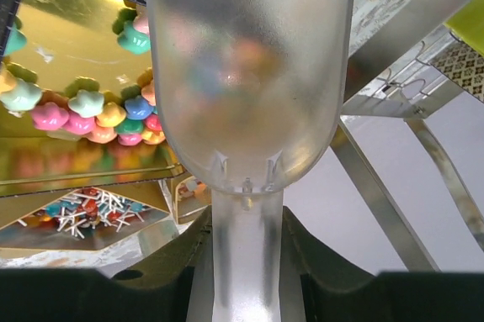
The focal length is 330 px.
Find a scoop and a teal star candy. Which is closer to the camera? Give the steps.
Scoop: pixel (250, 31), depth ≈ 8.4 cm
Teal star candy: pixel (87, 103), depth ≈ 22.9 cm
Depths: 8.4 < 22.9
Answer: scoop
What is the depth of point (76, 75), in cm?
21.7
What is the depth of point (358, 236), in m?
0.663
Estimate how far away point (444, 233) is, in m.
0.567
